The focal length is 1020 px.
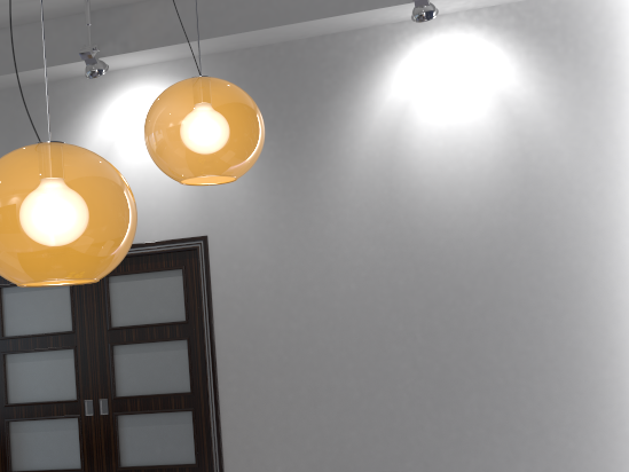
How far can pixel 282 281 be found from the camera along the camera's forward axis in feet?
20.4

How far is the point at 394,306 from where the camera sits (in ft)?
19.6

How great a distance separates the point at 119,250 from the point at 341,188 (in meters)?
3.97

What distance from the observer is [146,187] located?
6577mm

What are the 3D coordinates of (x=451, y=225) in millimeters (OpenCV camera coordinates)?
(801, -63, 5895)

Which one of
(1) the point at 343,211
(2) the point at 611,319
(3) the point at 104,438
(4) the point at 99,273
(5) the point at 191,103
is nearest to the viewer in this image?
(4) the point at 99,273

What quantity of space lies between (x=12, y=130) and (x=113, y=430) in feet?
7.00

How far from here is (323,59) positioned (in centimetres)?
623

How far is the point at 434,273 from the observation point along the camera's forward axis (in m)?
5.91

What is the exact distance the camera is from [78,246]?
2128 mm

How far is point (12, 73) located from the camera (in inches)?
261

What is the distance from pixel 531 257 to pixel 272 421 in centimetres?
185

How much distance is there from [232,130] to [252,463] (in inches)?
146

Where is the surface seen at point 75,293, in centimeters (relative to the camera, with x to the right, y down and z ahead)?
(-157, 38, 672)

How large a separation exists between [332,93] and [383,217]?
0.82 metres

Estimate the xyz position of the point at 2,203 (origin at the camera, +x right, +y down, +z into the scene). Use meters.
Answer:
(-0.64, -0.07, 2.10)

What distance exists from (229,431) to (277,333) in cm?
68

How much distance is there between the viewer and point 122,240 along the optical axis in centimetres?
221

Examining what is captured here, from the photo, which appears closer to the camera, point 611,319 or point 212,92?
point 212,92

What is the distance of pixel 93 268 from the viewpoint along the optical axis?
86.1 inches

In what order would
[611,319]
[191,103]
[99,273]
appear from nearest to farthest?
1. [99,273]
2. [191,103]
3. [611,319]

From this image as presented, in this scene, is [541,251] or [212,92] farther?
[541,251]

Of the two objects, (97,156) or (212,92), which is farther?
(212,92)
